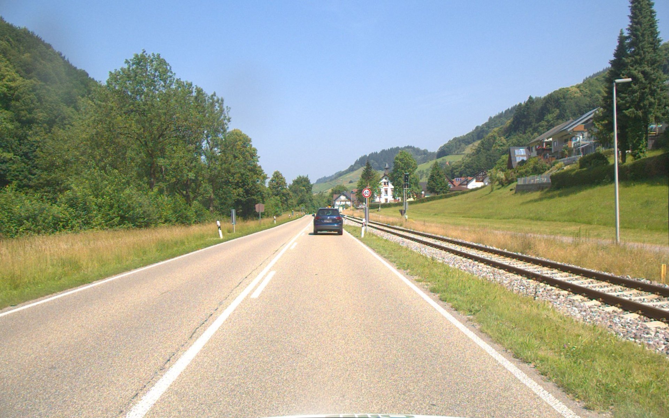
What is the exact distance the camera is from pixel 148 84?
183 ft

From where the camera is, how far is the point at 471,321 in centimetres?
792

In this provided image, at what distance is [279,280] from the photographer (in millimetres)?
12520

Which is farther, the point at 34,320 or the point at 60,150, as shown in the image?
the point at 60,150

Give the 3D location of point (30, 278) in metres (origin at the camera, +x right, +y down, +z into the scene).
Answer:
(-6.44, 1.46, 11.73)

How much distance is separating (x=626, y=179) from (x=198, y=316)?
56980mm

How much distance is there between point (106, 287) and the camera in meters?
11.8

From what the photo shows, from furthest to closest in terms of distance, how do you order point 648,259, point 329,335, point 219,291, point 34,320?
1. point 648,259
2. point 219,291
3. point 34,320
4. point 329,335

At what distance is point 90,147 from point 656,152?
193ft

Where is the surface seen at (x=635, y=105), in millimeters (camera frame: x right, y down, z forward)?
(29365, -9539, 55905)

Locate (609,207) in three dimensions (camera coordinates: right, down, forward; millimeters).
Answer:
(20716, 148, 43258)

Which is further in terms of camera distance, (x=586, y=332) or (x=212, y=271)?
(x=212, y=271)

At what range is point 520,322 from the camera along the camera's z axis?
25.4 ft

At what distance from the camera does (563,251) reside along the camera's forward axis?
21.5 meters

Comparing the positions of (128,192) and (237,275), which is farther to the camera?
(128,192)

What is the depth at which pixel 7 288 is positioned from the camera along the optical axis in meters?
11.0

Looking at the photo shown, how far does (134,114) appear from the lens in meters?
55.4

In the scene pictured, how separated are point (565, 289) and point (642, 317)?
3.16 m

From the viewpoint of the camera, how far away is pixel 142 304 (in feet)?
30.8

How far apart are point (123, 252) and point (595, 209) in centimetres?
3821

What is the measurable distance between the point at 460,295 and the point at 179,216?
54339 mm

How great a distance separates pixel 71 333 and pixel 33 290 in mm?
4928

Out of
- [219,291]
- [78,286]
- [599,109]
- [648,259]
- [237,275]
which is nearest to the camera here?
[219,291]
